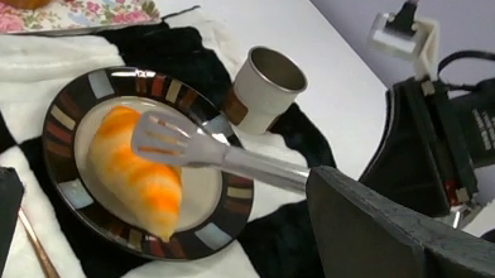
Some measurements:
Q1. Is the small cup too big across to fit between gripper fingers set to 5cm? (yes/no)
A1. Yes.

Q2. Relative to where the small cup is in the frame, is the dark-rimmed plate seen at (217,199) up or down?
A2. Down.

